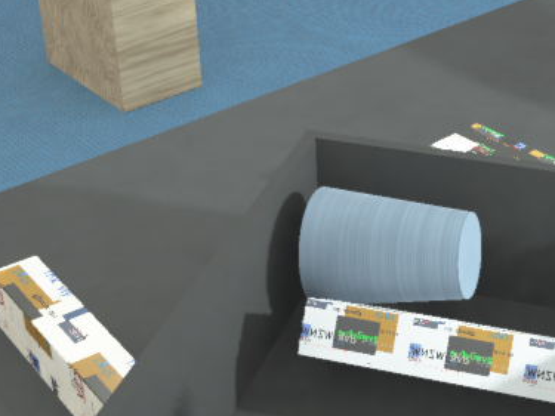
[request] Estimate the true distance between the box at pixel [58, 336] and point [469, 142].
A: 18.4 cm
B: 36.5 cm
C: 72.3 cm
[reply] B: 36.5 cm
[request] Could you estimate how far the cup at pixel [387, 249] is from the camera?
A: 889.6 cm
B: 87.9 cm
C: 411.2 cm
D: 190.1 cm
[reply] B: 87.9 cm
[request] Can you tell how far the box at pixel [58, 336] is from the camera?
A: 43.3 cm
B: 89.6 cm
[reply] B: 89.6 cm
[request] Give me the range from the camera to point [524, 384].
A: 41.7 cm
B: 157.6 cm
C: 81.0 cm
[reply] C: 81.0 cm
